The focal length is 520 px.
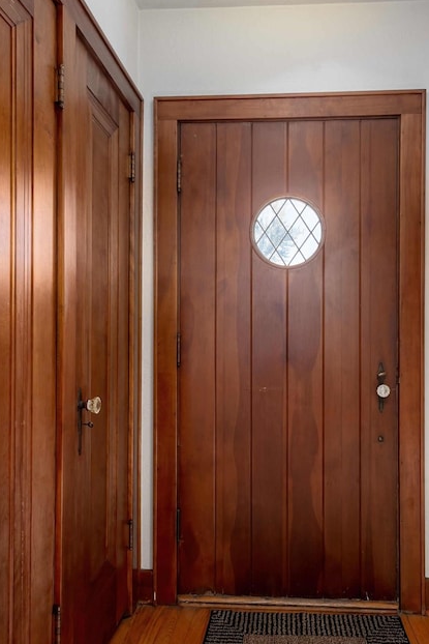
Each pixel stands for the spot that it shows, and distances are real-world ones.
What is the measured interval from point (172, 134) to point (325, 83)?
686 millimetres

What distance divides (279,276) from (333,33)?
3.45 feet

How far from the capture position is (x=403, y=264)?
213cm

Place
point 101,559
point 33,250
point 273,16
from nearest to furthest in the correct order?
point 33,250
point 101,559
point 273,16

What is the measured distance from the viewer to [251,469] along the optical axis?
7.32 ft

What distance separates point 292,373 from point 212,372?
0.35 metres

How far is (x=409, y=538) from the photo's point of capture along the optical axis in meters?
2.09

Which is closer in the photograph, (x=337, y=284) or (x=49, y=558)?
(x=49, y=558)

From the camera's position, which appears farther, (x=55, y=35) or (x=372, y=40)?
(x=372, y=40)

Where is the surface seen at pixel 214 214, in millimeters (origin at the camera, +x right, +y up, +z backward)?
(5, 462, -2283)

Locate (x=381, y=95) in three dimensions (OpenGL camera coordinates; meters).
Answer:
(0.70, 0.94, -2.15)

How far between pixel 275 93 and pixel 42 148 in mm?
1162

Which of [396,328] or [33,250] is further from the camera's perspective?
[396,328]

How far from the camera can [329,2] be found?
220 cm

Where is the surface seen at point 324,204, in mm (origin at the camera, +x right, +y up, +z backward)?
(471, 499, -2204)

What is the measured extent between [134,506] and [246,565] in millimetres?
547

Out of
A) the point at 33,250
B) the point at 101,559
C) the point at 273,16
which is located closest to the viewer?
the point at 33,250

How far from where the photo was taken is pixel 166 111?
231 cm

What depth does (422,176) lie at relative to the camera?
6.97 feet

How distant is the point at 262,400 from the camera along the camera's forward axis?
7.33ft

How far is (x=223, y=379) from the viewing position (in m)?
2.26

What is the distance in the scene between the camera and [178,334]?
229 cm

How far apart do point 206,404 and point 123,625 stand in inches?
36.8
